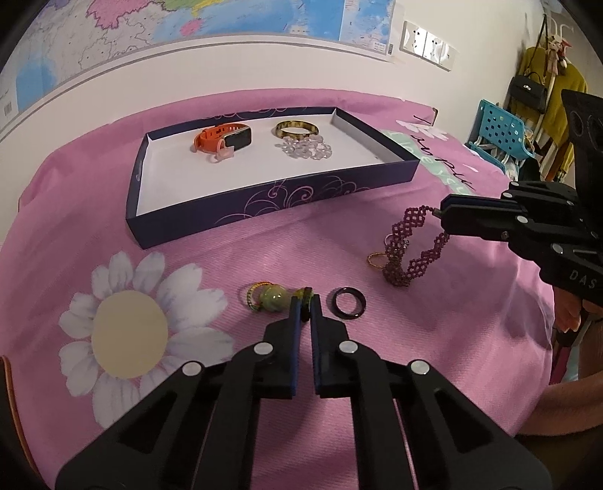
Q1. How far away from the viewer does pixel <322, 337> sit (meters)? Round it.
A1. approximately 0.09 m

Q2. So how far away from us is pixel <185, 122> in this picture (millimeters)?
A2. approximately 251 mm

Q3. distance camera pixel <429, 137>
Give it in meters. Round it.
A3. approximately 0.40 m

